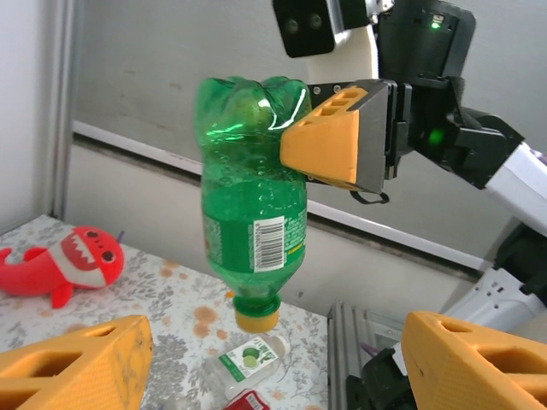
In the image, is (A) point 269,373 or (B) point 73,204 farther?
(B) point 73,204

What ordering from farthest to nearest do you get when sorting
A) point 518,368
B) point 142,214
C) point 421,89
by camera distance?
point 142,214 > point 421,89 > point 518,368

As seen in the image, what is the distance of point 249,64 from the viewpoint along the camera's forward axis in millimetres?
707

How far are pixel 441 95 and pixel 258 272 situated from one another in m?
0.219

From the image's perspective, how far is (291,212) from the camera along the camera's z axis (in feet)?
0.588

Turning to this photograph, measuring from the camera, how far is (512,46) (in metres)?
0.636

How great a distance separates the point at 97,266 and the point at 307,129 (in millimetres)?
559

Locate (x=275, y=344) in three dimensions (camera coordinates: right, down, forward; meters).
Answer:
(0.010, 0.246, 0.591)

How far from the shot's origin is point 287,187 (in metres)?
0.174

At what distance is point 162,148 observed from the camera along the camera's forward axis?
2.637 ft

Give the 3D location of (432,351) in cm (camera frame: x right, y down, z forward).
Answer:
(3.8, 3.4, 7.7)

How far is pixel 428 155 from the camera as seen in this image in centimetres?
29.6

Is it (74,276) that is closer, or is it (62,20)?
(74,276)

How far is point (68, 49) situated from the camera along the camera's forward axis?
2.291 ft

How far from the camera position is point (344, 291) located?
2.874 feet

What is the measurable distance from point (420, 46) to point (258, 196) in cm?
18.2

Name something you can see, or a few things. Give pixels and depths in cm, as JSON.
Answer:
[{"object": "bottle", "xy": [252, 213], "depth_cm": 17.2}, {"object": "green label", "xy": [248, 359], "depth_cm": 54.3}, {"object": "red shark plush", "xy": [73, 260], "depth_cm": 57.3}]

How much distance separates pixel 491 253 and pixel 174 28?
34.12 inches
